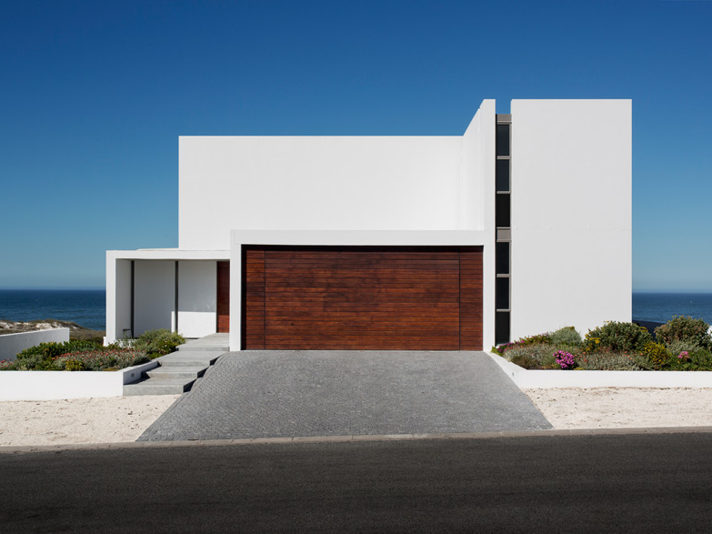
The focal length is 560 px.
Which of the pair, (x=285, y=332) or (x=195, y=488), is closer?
(x=195, y=488)

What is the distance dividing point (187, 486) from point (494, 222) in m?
9.53

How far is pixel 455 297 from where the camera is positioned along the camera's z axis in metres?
13.2

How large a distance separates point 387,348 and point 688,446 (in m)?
7.11

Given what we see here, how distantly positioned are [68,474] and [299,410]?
3517mm

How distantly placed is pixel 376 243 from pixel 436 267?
1550 mm

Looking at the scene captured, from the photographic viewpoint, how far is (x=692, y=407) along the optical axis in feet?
29.5

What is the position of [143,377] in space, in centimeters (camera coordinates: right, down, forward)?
(-414, 215, 1108)

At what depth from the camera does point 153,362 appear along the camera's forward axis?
1151 cm

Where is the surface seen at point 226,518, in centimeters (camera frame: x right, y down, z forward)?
(-114, 223, 500)

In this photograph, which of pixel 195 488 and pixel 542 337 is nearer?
pixel 195 488

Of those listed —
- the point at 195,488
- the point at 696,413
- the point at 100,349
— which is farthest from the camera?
the point at 100,349

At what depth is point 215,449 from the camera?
24.2ft

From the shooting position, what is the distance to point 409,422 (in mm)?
8460

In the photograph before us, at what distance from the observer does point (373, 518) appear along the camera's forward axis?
194 inches

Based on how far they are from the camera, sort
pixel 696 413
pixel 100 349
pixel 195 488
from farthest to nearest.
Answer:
pixel 100 349 > pixel 696 413 > pixel 195 488

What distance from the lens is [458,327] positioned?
13.2 m

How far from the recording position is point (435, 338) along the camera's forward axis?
43.3ft

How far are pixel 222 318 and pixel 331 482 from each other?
10.8 metres

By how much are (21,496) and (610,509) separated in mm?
5698

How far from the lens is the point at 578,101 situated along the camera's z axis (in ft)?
43.6

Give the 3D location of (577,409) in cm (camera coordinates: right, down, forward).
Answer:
(359, 231, 895)

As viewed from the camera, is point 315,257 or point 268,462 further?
point 315,257
